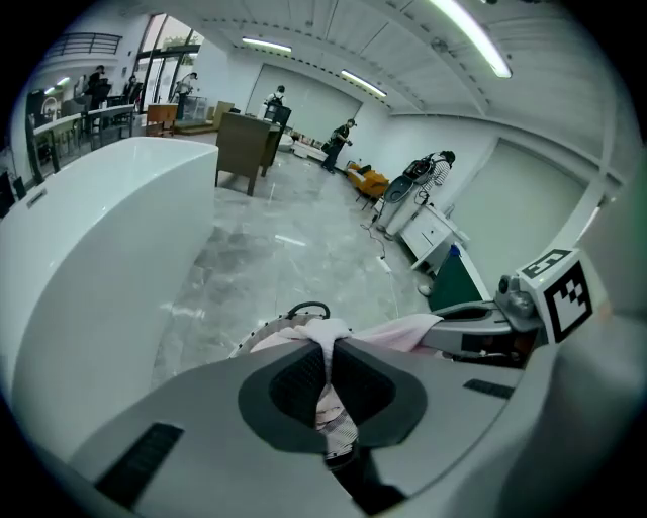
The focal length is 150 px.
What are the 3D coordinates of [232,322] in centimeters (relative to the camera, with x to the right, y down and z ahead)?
(-45.7, 29.3, 63.4)

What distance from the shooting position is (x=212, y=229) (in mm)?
925

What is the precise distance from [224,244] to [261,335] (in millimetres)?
831

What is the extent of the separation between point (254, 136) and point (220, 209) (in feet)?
2.340

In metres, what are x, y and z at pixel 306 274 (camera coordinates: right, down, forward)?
(-0.147, 0.097, 1.068)

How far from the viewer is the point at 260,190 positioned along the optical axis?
1.616 m

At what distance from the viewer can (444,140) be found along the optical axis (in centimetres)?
214.6

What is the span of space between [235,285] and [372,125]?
5814mm

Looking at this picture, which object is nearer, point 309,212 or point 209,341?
point 209,341

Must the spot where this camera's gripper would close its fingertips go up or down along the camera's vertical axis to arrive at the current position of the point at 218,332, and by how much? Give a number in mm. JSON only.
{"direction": "down", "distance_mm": 271}

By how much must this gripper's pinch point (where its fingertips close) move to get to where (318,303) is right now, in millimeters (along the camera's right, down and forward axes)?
(-31, 57, 282)

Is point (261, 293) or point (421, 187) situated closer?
point (261, 293)

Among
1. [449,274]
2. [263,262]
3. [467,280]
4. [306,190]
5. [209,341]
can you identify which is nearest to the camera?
[209,341]

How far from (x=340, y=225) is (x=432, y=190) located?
1.507 meters

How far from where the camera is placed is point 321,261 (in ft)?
4.089

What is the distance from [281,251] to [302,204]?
938 mm

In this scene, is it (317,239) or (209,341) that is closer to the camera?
(209,341)

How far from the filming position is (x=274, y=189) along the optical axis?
1793mm

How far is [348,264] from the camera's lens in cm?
138.0

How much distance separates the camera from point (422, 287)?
1684 mm

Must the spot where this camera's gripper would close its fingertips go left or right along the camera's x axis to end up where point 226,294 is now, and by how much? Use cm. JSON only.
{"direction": "left", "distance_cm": 53.6}

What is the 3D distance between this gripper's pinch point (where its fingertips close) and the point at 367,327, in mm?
1000

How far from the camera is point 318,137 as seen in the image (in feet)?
13.936

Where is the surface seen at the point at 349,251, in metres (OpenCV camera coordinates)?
(0.220, -0.097, 1.542)

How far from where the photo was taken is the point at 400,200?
2047mm

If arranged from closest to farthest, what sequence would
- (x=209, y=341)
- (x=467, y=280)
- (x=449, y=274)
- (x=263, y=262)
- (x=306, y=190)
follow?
(x=209, y=341) < (x=263, y=262) < (x=467, y=280) < (x=449, y=274) < (x=306, y=190)

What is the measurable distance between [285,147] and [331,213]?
349.3cm
